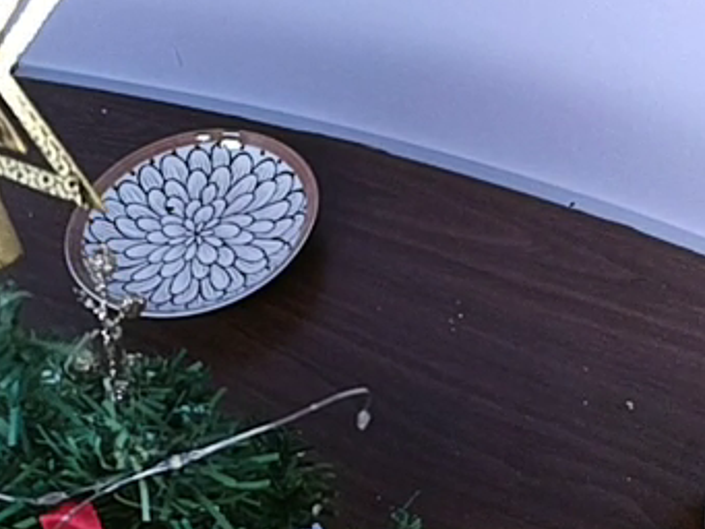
Is a gripper opening of 12 centimetres too small to fit around the patterned plate at x=207, y=213? Write 1 for yes and 0 for no.
1
camera fixed. does the patterned plate at x=207, y=213 move left or right to get centred horizontally?
Right
